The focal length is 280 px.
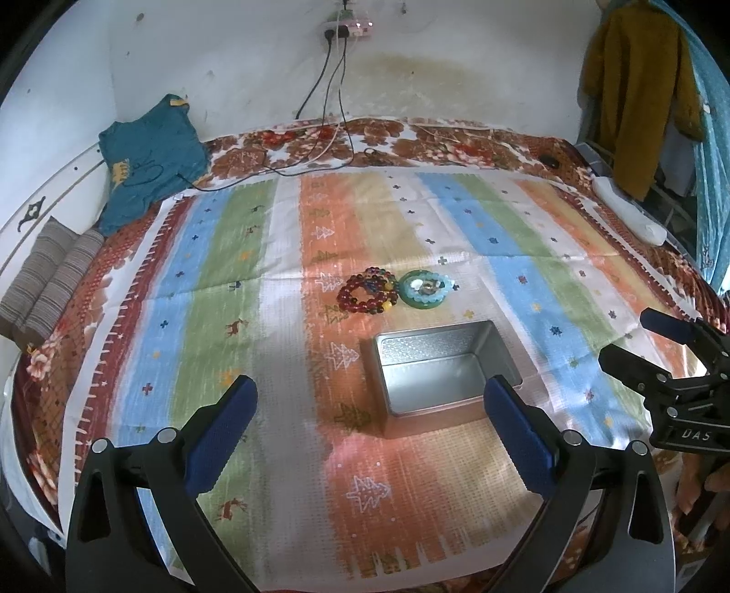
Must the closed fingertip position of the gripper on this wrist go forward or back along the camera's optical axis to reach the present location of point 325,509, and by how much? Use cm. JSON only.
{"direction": "forward", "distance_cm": 7.2}

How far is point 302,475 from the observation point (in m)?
0.226

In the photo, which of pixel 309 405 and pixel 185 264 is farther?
pixel 185 264

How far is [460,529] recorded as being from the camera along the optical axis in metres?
0.186

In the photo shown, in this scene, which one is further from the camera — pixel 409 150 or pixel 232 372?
pixel 409 150

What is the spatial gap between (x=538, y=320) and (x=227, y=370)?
1.465 feet

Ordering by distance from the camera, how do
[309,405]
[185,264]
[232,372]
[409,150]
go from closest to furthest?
[309,405] → [232,372] → [185,264] → [409,150]

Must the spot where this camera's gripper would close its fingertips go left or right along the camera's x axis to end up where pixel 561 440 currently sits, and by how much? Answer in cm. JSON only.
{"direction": "right", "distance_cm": 5.8}

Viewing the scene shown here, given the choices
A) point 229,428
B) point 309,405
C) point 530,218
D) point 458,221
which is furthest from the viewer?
point 530,218

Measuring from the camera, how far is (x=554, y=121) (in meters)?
0.904

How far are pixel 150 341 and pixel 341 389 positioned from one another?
0.978ft

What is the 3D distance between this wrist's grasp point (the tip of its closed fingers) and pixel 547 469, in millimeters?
90

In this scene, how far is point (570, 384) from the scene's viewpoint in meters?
0.300

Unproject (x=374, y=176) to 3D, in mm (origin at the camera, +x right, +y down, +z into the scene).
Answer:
(13, -326, 683)

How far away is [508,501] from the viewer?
0.658ft

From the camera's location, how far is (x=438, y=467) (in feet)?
0.786

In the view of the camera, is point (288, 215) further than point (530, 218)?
No

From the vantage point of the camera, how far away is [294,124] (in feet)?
2.833

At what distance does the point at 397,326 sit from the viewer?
0.374 meters

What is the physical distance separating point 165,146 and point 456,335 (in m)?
1.015

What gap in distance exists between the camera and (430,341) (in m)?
0.304

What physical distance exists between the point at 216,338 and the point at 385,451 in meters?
0.259

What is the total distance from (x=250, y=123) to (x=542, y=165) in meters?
1.137

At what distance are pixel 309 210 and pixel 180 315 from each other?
13.05 inches

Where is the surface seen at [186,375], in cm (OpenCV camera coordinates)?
(-23.4, 9.5, 29.3)

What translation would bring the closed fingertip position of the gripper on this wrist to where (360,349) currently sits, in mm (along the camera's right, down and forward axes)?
(-12, 25, 213)

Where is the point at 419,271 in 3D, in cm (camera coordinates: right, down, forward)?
(7.8, -4.6, 43.5)
